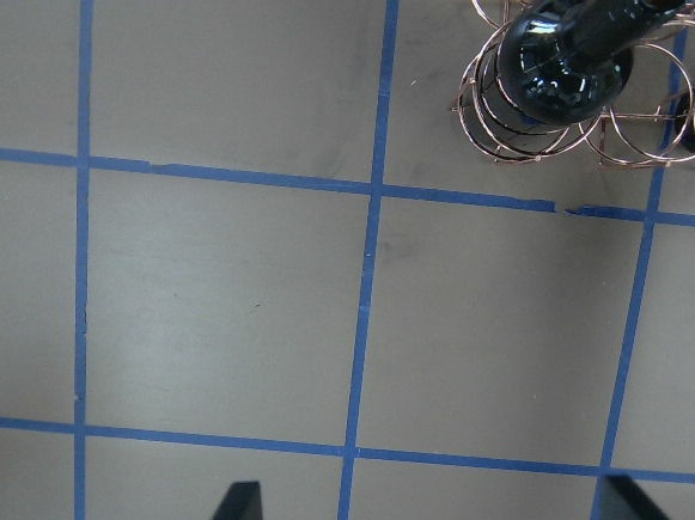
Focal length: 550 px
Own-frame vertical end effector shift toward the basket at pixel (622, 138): Up.
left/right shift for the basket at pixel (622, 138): Right by 175 mm.
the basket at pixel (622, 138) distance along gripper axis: 293 mm.
